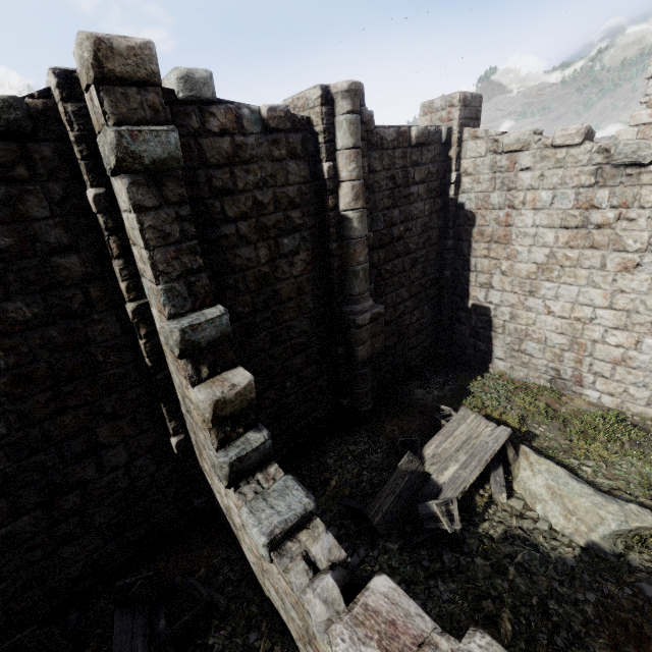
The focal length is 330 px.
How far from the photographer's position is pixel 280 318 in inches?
291

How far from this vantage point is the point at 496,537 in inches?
237

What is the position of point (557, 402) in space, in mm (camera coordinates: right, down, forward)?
(6609, 2193, 9297)

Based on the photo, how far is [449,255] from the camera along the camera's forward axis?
35.2 ft

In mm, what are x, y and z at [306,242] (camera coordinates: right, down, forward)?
(-448, -1870, 7344)

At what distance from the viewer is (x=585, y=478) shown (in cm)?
687

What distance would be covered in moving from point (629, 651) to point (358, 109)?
9721 mm

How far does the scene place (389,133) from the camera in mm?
8133

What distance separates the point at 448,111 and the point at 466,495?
10.1 meters

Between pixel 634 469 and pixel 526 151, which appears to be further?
pixel 526 151

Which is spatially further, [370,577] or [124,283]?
[370,577]

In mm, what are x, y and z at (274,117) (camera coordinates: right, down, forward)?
(-962, -3894, 6094)

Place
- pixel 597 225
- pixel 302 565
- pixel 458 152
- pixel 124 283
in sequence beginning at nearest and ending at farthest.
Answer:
pixel 302 565 < pixel 124 283 < pixel 597 225 < pixel 458 152

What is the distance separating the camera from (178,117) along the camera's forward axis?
5191 mm

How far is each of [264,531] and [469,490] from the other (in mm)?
4936

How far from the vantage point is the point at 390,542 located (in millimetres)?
6203

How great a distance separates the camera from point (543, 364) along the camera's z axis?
9.82 m

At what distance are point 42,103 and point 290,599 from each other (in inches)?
277

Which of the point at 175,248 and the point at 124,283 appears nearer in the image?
the point at 175,248

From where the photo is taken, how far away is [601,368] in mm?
8688

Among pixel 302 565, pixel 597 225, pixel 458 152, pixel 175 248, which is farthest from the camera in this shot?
pixel 458 152

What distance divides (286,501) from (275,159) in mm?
6013

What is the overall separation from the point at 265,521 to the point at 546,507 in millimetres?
5529
